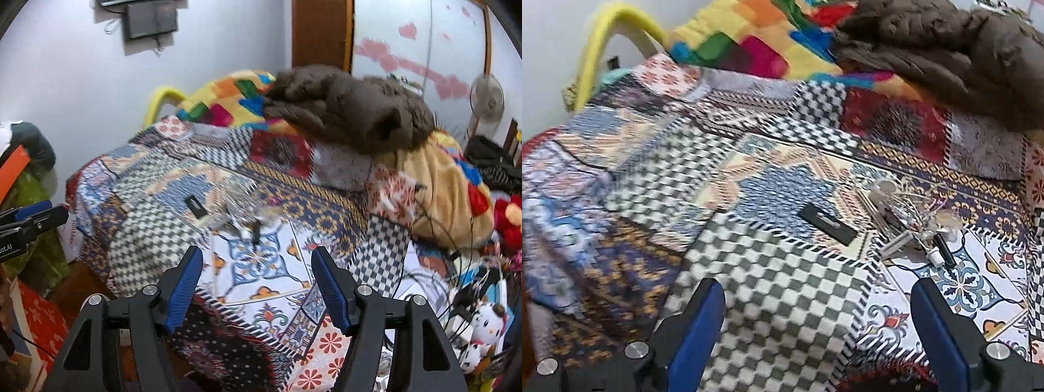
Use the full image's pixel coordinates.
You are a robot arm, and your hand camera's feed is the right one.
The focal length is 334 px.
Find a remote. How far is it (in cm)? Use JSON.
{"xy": [829, 224], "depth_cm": 39.8}
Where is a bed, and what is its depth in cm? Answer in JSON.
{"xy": [775, 283], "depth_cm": 33.3}
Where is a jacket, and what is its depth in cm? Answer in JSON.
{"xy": [970, 61], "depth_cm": 52.0}
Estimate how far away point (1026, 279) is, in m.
0.367
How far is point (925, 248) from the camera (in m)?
0.375
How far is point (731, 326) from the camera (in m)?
0.321
